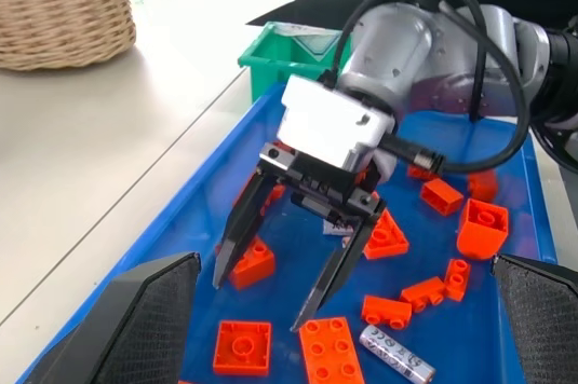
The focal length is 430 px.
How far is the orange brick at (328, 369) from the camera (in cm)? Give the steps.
Physical span ~ 2.9 cm
Edge pixels: (307, 374), (359, 364)
Apparent span = sqrt((359 - 307)**2 + (374 - 364)**2) = 53 px
Distance from the camera = focal length * physical span / apparent span = 430 * 2.9 / 53 = 23.5 cm
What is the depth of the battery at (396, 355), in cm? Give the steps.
Physical span ~ 4.6 cm
Edge pixels: (363, 330), (430, 381)
Apparent span = sqrt((430 - 363)**2 + (381 - 330)**2) = 84 px
Distance from the camera = focal length * physical span / apparent span = 430 * 4.6 / 84 = 23.5 cm
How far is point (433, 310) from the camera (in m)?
0.279
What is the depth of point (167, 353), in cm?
8.1
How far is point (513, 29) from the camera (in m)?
0.247
